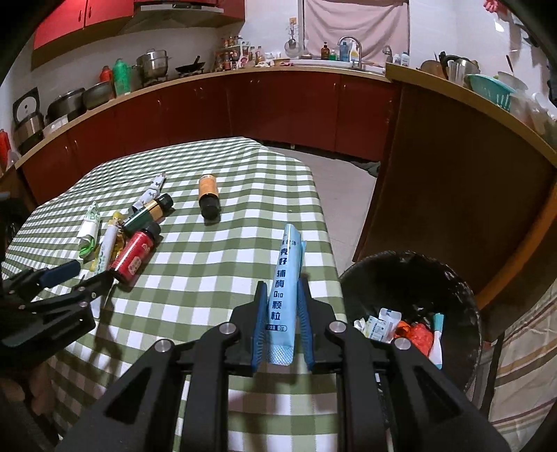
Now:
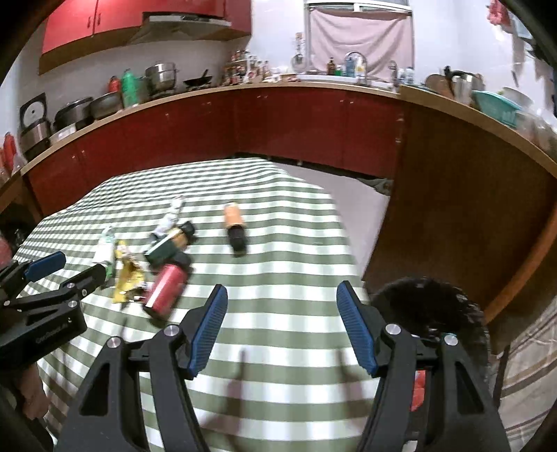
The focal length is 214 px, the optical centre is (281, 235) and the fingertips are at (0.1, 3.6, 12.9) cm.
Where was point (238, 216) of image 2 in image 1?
[213, 187]
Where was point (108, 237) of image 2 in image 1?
[92, 215]
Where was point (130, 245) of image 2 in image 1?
[113, 222]
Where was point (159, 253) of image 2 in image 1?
[136, 226]
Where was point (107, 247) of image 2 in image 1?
[91, 223]
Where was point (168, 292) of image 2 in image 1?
[134, 258]
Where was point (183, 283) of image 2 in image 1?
[151, 250]
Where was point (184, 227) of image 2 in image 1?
[160, 199]
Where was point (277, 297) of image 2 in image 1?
[241, 261]
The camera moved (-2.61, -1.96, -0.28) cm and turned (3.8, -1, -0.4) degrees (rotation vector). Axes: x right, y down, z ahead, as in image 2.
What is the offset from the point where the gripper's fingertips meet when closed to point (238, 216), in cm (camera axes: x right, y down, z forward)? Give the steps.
In image 1: (213, 187)
Lens distortion: too large to triangulate
Depth ≈ 24.1 cm
Right of the camera = (x - centre x) × depth / focal length = (238 - 281) × 24.1 / 214 = -4.8 cm
Down from the camera = (y - centre y) × depth / focal length = (216 - 235) × 24.1 / 214 = -2.1 cm
Offset = (right, down, depth) - fingertips = (-4.8, -2.1, 24.1) - (0.1, 3.6, 12.9) = (-4.9, -5.7, 11.2) cm
Would closing now pinch that exact spot? no
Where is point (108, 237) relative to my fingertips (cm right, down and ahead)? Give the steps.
In image 1: (92, 215)
Lens distortion: too large to triangulate
Depth ≈ 21.2 cm
Right of the camera ≈ -22.6 cm
Down from the camera ≈ 0.3 cm
Offset = (right, down, depth) - fingertips = (-22.6, 0.3, 21.2) - (0.1, 3.6, 12.9) = (-22.7, -3.3, 8.3) cm
Would closing now pinch that exact spot? no
